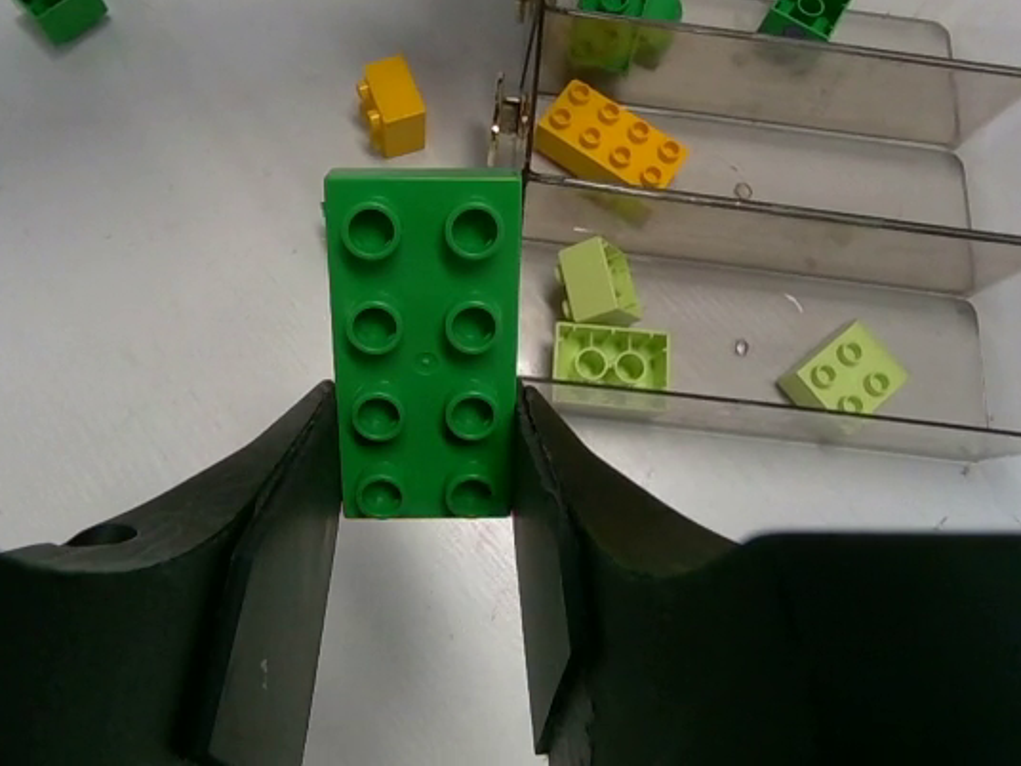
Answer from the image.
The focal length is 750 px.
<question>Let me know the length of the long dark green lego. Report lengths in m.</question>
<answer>0.062 meters</answer>
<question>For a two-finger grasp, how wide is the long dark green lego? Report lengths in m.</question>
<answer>0.031 meters</answer>
